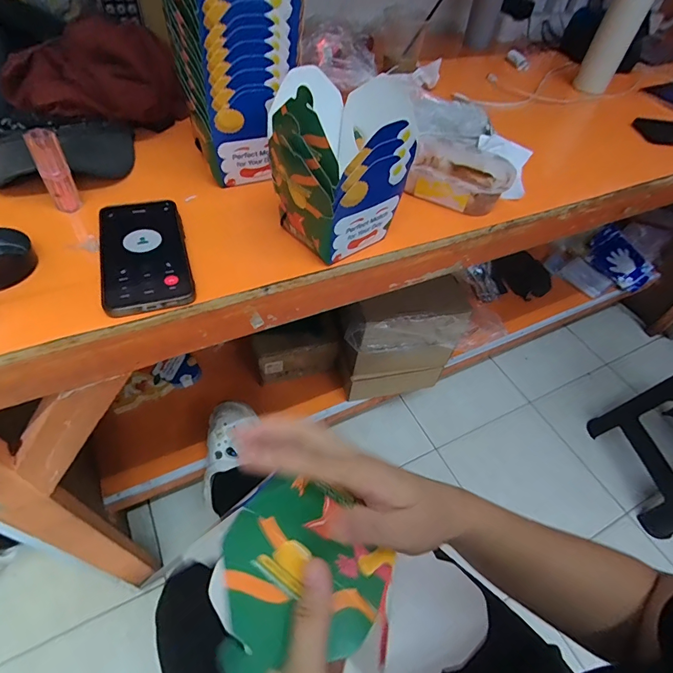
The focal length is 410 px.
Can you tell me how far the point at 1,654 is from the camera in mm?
833

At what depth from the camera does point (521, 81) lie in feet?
2.94

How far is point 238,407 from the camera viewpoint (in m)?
0.96

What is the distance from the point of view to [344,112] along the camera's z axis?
1.409ft

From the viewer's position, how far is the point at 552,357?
58.49 inches

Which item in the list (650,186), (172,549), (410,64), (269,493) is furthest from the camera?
(172,549)

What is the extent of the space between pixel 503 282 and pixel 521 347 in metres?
0.28

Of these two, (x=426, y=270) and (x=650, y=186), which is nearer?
(x=426, y=270)

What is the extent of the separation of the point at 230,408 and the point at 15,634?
63.8cm

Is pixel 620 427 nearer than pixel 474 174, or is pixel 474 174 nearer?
pixel 474 174

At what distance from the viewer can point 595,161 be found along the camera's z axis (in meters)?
0.88

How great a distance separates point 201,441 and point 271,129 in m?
0.85

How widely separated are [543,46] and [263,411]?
1.20m

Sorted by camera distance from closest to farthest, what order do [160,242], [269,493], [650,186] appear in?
[269,493] → [160,242] → [650,186]

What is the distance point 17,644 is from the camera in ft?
2.78

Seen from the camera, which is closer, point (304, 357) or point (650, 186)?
point (650, 186)

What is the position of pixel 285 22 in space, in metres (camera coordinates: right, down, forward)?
(-0.049, -0.302, 0.391)

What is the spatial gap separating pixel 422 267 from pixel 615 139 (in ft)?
1.94

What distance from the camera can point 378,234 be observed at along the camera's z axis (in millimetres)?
455

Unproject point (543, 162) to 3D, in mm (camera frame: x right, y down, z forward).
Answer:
(518, -435, 1016)

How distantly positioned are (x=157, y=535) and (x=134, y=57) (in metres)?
1.00

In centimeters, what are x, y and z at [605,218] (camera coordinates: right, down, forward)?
(45.5, -20.1, 68.8)

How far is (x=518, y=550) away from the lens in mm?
293
